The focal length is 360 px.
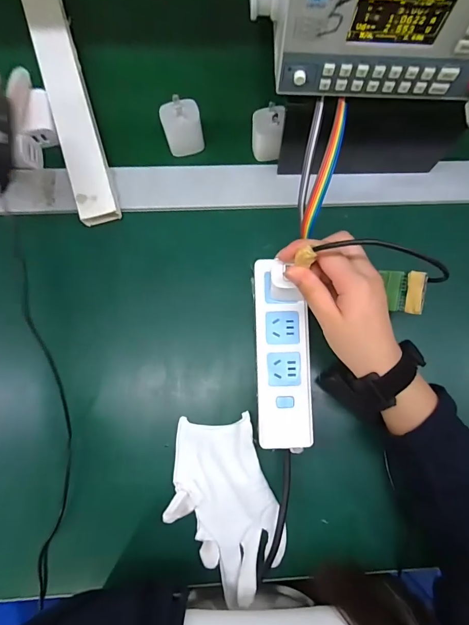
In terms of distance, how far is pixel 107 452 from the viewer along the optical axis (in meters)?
0.374

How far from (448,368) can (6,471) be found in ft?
1.778

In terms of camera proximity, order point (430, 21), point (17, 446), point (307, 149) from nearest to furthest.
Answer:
point (430, 21) < point (307, 149) < point (17, 446)

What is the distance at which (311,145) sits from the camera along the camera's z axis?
13.25 inches

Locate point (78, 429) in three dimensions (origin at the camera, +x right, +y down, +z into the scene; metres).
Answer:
(-0.161, 0.125, 0.379)

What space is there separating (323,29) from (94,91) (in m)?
0.401

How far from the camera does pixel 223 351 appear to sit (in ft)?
1.286

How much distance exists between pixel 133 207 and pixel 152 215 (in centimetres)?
2.4

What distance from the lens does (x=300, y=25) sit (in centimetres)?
26.9

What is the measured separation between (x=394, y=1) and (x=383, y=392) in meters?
0.272

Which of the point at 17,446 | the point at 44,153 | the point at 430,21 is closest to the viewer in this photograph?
the point at 430,21

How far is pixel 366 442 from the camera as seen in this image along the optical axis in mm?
363

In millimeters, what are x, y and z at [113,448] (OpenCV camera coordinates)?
(-126, 145, 375)

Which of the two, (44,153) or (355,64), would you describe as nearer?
(355,64)

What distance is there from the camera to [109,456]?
374mm

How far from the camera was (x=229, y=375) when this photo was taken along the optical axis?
38.6 cm

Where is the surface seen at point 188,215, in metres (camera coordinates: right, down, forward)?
(-0.048, -0.103, 0.425)

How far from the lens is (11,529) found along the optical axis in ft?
1.199

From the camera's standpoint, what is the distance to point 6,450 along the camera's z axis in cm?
38.5

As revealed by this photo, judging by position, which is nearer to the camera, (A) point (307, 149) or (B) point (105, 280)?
(A) point (307, 149)

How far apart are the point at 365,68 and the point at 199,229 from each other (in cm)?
21.1

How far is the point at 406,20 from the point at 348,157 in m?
0.203

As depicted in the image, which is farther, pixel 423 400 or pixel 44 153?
pixel 44 153
